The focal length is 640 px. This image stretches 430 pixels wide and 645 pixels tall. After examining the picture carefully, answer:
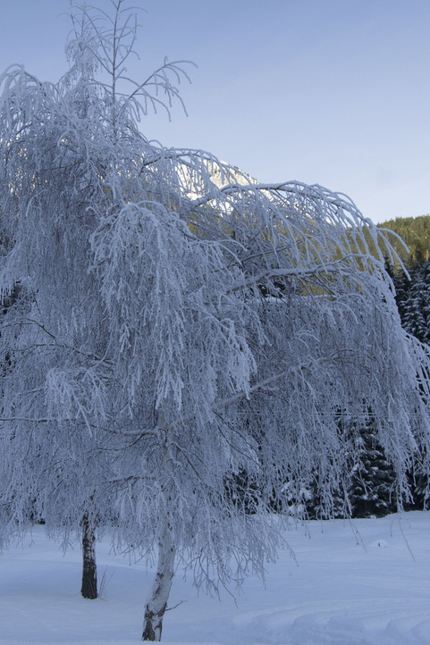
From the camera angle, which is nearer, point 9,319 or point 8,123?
point 8,123

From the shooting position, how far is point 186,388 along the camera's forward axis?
5.12 meters

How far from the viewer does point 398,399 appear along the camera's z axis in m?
5.35

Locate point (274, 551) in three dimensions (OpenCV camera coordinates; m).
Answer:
(0.55, 2.13, 6.09)

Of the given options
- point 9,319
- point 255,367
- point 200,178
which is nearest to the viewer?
point 255,367

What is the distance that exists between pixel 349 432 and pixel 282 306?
1403mm

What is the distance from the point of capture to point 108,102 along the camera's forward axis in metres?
5.98

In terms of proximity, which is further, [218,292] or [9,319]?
[9,319]

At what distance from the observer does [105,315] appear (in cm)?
531

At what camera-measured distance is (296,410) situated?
5.75m

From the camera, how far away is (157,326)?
181 inches

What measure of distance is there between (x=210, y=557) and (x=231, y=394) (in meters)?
1.43

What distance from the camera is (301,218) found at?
5651mm

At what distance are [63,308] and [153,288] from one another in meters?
1.24

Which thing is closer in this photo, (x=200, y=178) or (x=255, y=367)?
(x=255, y=367)

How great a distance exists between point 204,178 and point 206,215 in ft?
1.41

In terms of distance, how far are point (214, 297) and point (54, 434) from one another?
6.62ft

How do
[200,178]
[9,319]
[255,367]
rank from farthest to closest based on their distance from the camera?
[9,319], [200,178], [255,367]

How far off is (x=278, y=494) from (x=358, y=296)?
7.21 feet

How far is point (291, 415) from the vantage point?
5.79 meters

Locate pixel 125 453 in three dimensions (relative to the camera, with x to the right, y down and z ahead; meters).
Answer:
(-0.82, 1.19, 5.85)

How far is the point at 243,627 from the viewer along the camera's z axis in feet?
29.3

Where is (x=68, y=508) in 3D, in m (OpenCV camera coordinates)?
(-1.71, 2.17, 7.45)
